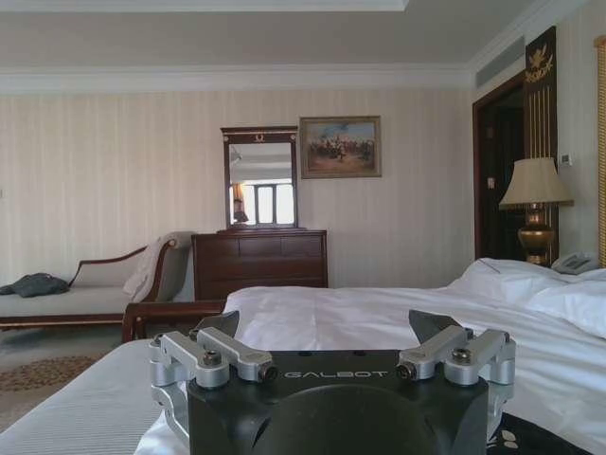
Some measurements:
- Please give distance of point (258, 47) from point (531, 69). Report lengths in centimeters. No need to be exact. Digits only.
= 218
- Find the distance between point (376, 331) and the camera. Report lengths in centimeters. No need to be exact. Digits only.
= 107
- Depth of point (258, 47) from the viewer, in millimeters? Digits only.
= 3228
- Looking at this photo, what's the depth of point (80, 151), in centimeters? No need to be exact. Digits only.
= 356
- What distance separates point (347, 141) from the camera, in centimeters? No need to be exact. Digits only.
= 369
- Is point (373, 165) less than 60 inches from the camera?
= No
